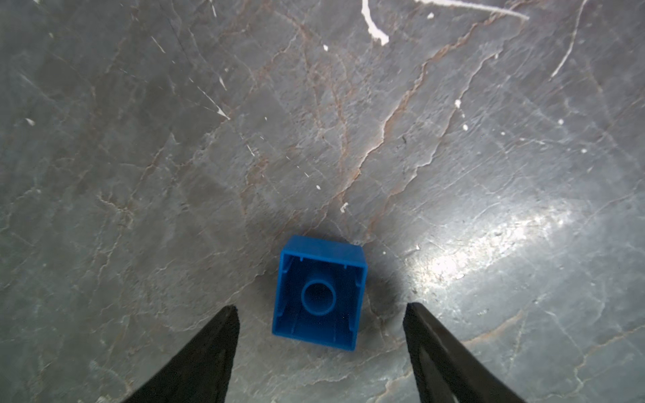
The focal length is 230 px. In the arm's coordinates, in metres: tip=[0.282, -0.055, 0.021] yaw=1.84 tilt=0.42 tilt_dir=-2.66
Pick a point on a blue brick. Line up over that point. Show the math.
Blue brick: at (319, 293)
Going straight down, the gripper lands at: (322, 320)
Gap right in the image ≈ -0.001 m
Gap up in the image ≈ 0.013 m
Image right, in the arm's axes = (cos(yaw), sin(yaw)) = (cos(1.84), sin(1.84)) = (-0.266, 0.964)
Image up, in the arm's axes = (-sin(yaw), cos(yaw)) = (-0.964, -0.266)
Move = gap right × image right + gap up × image up = -0.001 × (-0.266, 0.964) + 0.013 × (-0.964, -0.266) = (-0.012, -0.004) m
Target = tip + move = (0.282, -0.055) + (-0.012, -0.004) = (0.270, -0.059) m
Length of the move = √((-0.012)² + (-0.004)²) = 0.013 m
Lined up to begin with (within 0.02 m)? 0.013 < 0.02, so yes
